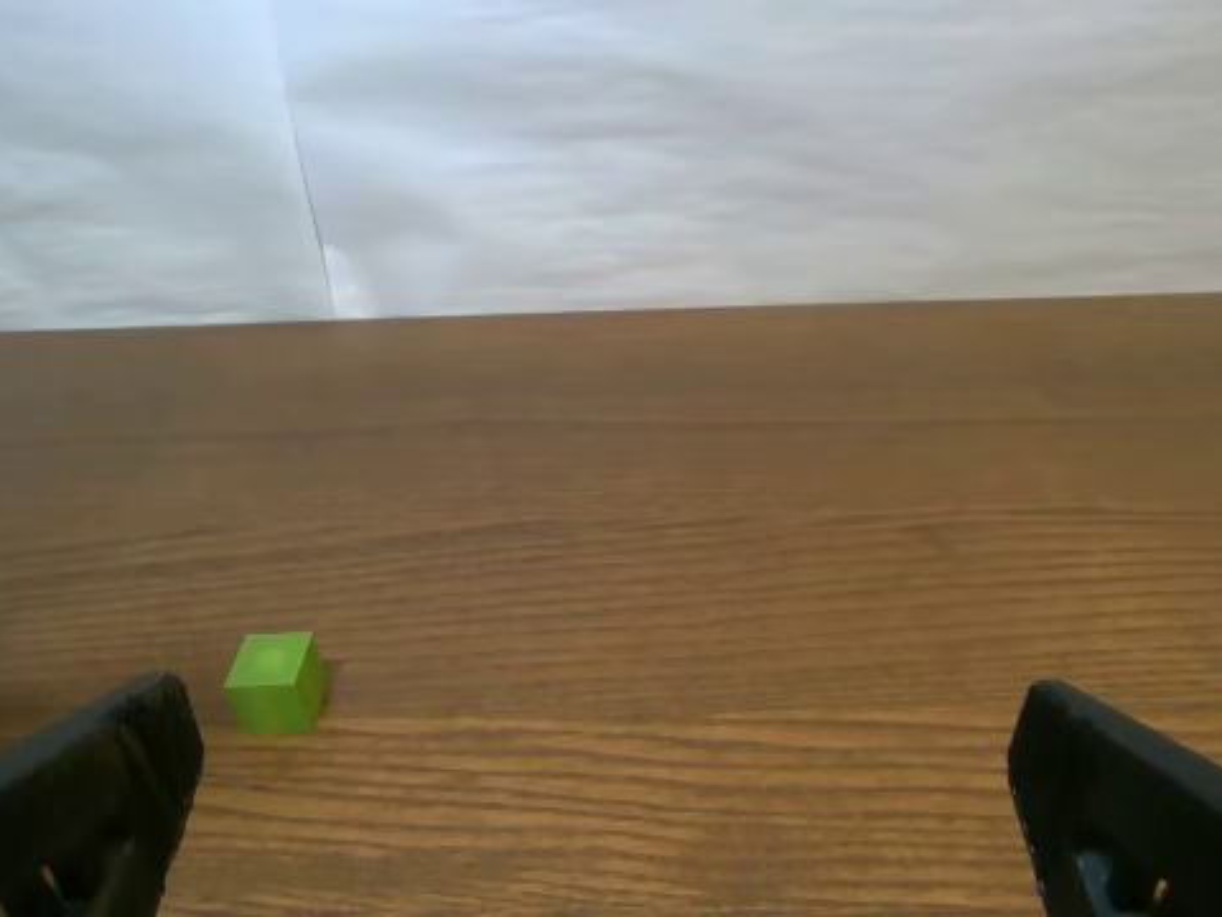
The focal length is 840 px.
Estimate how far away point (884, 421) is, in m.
0.485
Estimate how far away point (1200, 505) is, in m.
0.405
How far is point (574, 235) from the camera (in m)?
0.609
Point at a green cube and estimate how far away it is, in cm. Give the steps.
Location: (278, 673)
Opposite edges: (225, 682), (327, 682)
Span in pixels = 327 − 225 = 102 px
Physical span ≈ 3.7 cm
Depth = focal length × physical span / span in pixels = 840 × 3.7 / 102 = 30.5 cm
